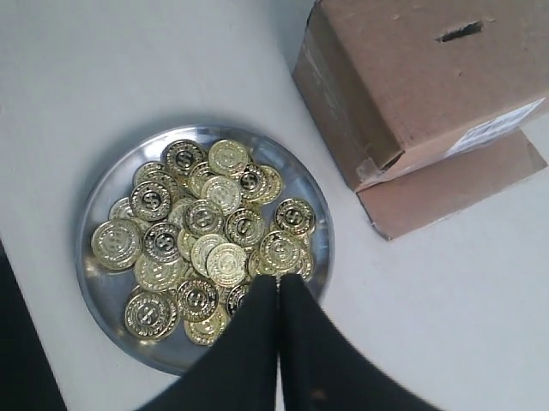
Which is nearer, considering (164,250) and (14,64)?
(164,250)

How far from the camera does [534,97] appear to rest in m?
0.321

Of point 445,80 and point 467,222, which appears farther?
point 467,222

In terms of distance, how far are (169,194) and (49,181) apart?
9.6 centimetres

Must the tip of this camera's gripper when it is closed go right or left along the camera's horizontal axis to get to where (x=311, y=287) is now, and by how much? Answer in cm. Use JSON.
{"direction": "right", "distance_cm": 3.1}

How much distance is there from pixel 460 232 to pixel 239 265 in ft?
0.678

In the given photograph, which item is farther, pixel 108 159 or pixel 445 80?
pixel 108 159

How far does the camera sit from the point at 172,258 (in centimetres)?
33.4

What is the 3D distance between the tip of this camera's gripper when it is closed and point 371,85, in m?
0.221

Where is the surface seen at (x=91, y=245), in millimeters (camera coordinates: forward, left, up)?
(329, 140, -44)

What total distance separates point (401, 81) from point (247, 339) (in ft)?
0.867

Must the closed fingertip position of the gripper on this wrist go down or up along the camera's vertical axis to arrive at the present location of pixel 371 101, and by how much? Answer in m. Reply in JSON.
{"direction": "up", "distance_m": 0.095}

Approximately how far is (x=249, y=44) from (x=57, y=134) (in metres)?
0.192

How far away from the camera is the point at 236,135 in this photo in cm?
37.4

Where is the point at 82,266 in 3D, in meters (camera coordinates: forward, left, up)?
(0.322, 0.143, -0.059)

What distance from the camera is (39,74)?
14.52 inches

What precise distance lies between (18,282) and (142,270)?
9.2cm

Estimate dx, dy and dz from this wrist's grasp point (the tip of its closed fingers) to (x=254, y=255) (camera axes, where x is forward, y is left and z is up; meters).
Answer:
(0.226, 0.017, -0.022)

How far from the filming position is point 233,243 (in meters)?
0.344

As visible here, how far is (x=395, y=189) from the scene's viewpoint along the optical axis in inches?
15.40

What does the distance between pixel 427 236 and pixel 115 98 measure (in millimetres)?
306

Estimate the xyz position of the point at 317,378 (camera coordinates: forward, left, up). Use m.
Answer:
(0.069, -0.007, -0.031)

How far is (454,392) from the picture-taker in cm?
34.9

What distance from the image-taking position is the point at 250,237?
0.352 meters

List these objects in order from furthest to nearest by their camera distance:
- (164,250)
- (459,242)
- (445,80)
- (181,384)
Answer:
(459,242) → (164,250) → (445,80) → (181,384)

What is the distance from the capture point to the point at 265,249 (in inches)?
13.71

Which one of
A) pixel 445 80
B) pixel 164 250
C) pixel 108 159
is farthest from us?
pixel 108 159
